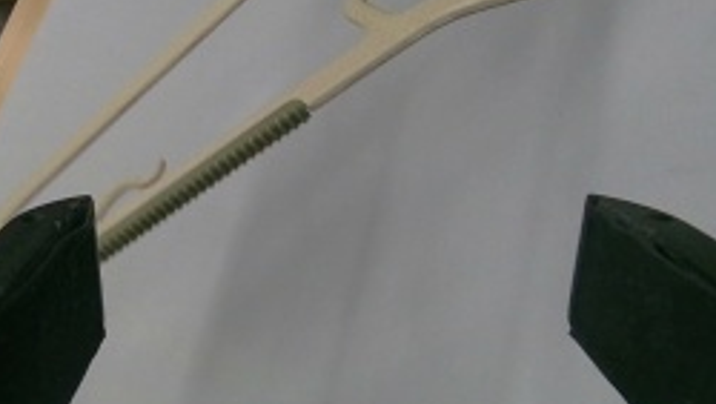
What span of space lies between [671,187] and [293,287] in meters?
0.142

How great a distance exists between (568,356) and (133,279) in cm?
20.3

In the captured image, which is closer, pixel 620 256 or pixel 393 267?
pixel 620 256

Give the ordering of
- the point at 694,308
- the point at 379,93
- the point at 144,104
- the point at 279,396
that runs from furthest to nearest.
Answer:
the point at 144,104, the point at 379,93, the point at 279,396, the point at 694,308

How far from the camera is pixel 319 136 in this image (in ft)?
0.945

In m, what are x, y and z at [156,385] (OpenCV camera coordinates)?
(-0.091, 0.083, 0.272)

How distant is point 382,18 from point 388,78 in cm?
13.7

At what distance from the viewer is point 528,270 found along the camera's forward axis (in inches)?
8.86

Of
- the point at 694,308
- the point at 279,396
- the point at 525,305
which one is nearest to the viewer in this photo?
the point at 694,308

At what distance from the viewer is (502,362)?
218mm

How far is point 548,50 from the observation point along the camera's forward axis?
0.256 meters

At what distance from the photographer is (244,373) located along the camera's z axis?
0.839 ft

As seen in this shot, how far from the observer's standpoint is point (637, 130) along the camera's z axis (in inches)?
9.02

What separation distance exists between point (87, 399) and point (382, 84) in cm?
20.5

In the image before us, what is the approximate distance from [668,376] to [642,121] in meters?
0.164

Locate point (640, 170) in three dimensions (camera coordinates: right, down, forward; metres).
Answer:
(0.094, -0.011, 0.223)

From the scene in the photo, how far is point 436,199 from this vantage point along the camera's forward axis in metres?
0.251

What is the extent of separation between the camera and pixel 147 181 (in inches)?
6.41

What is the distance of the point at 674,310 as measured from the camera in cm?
8.3

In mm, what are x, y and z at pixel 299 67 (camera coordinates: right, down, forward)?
(-30, -68, 311)

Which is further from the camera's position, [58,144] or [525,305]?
[58,144]

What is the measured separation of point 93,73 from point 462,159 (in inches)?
10.35
